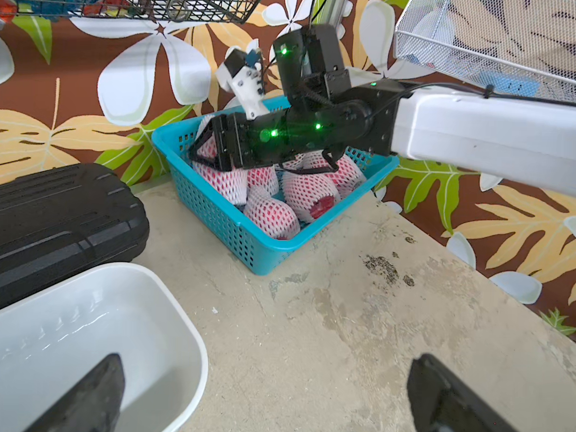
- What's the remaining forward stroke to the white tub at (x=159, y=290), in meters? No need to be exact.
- About 0.18 m.
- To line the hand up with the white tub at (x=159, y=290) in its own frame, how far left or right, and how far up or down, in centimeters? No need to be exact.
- Left 11 cm, then down 13 cm.
